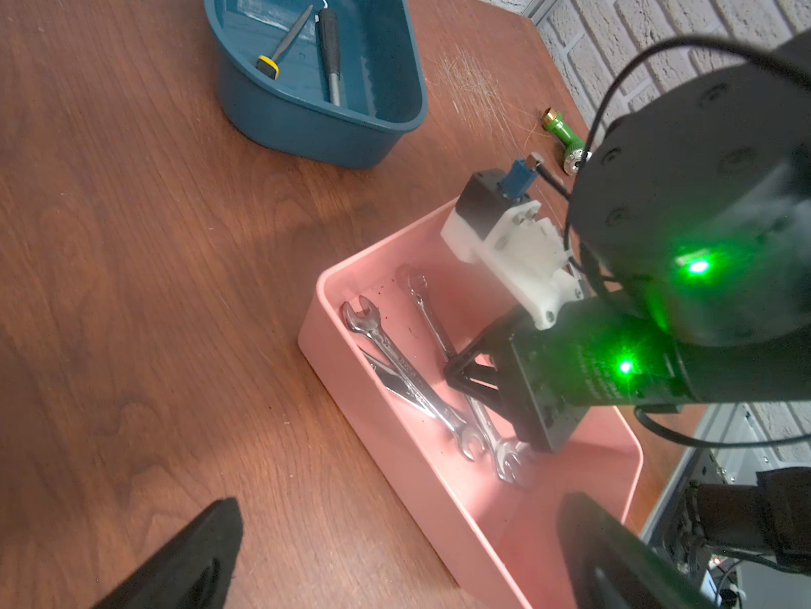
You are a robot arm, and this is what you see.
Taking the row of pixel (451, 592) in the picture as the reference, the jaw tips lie above it.
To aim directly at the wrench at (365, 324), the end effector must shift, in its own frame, down.
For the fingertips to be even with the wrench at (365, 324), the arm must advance 16.3cm.
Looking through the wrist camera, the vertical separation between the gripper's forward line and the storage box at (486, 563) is 10.4cm down.
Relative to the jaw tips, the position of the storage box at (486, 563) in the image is lower.
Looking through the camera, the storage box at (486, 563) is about 17.7cm away.
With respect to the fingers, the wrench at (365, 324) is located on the left.
